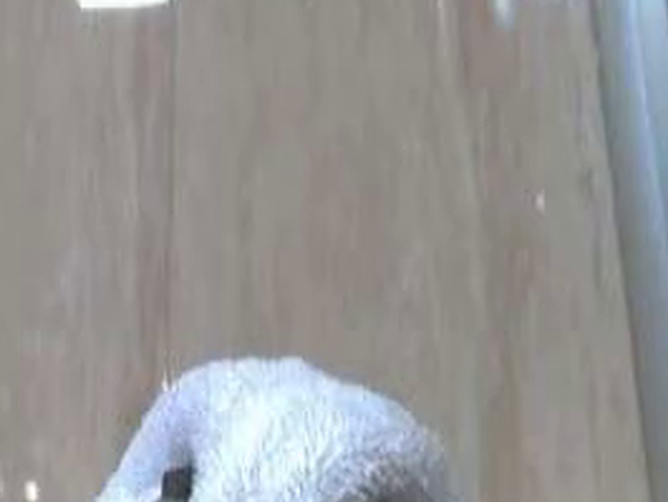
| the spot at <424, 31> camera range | 47.8 cm. |
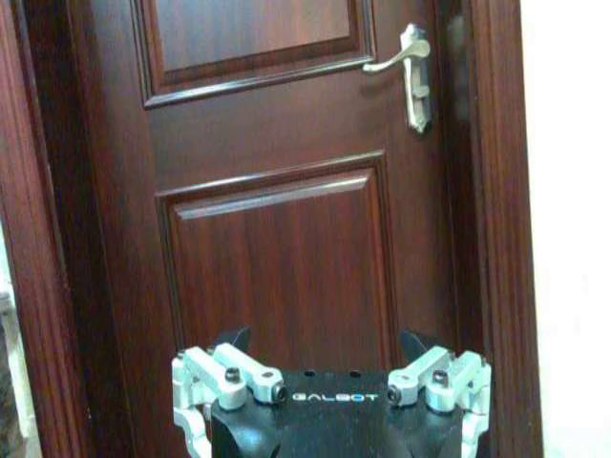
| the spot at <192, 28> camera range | 59.2 cm. |
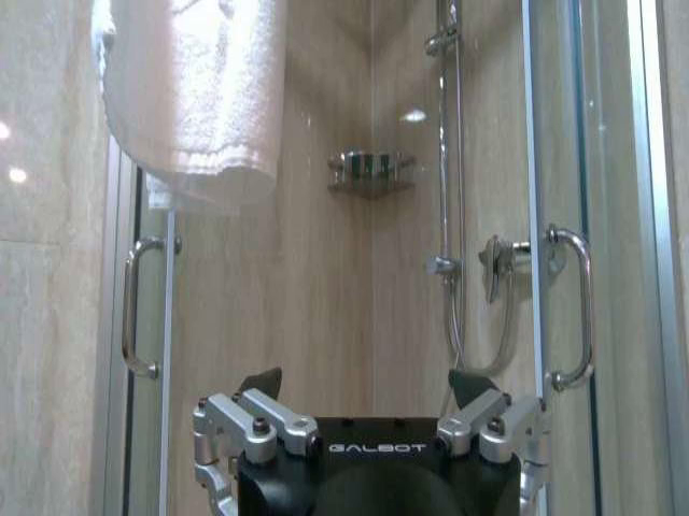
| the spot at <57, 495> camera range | 77.4 cm. |
